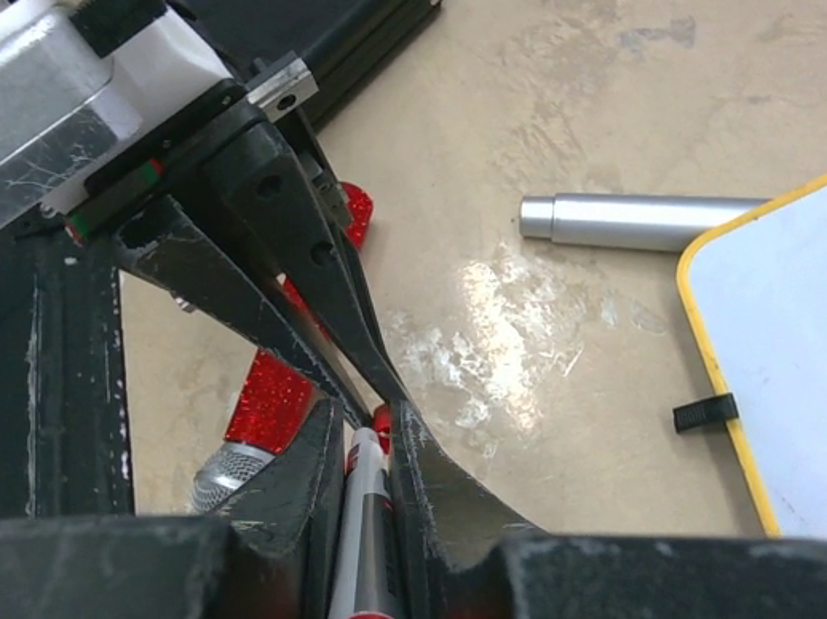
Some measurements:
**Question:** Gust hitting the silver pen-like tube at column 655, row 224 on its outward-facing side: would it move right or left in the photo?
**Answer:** left

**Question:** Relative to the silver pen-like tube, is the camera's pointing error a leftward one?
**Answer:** yes

